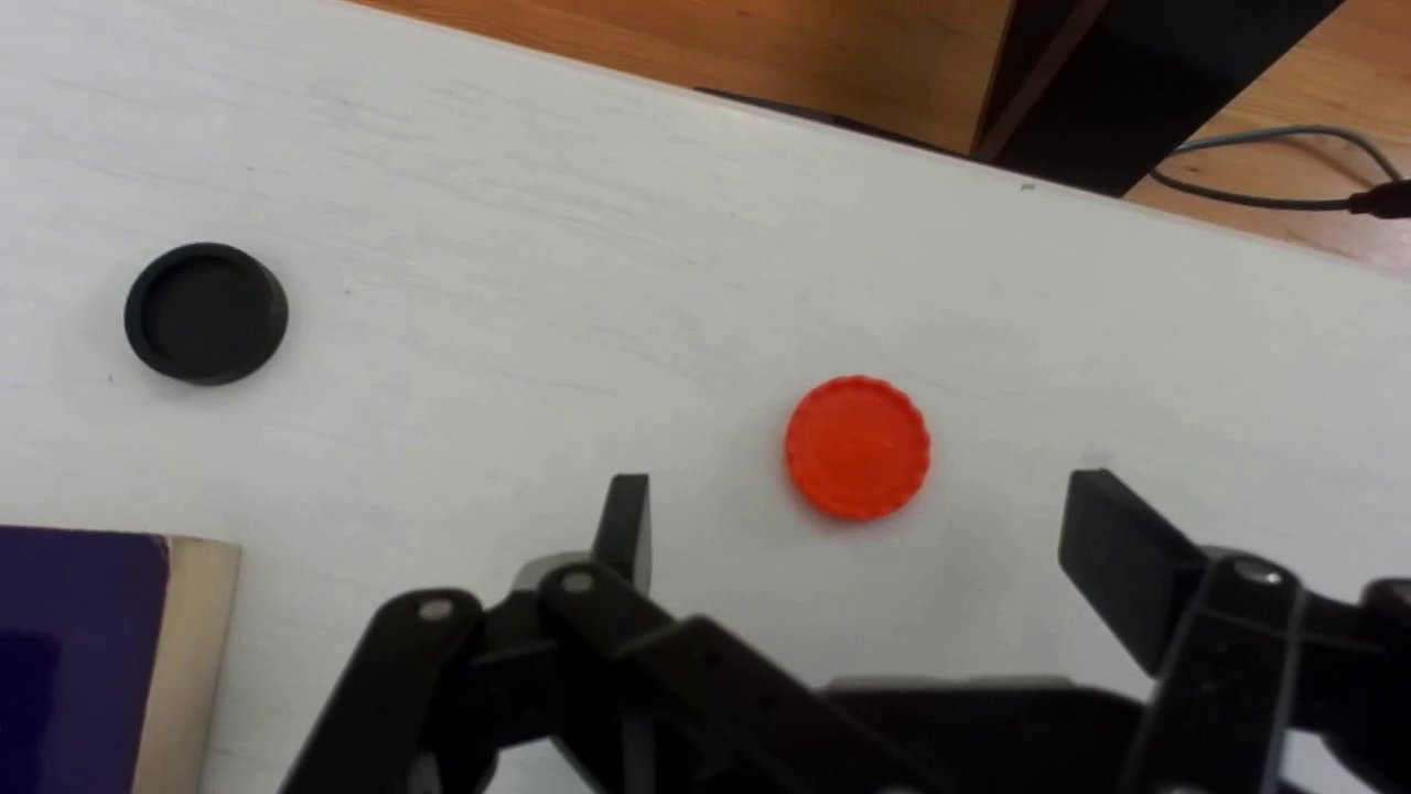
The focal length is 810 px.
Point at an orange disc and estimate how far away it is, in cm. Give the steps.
Position in the image: (854, 439)
Opposite edges: (785, 448), (929, 448)
Apparent span = 929 - 785 = 144 px
Actual span ≈ 3.2 cm
Distance from the camera = focal length * actual span / apparent span = 810 * 3.2 / 144 = 18.0 cm
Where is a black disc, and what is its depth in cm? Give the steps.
Position in the image: (207, 307)
Opposite edges: (137, 280), (275, 349)
Apparent span = sqrt((275 - 137)^2 + (349 - 280)^2) = 154 px
Actual span ≈ 3.3 cm
Distance from the camera = focal length * actual span / apparent span = 810 * 3.3 / 154 = 17.4 cm
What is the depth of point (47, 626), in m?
0.141
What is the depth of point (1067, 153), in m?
0.594
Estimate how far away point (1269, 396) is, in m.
0.190
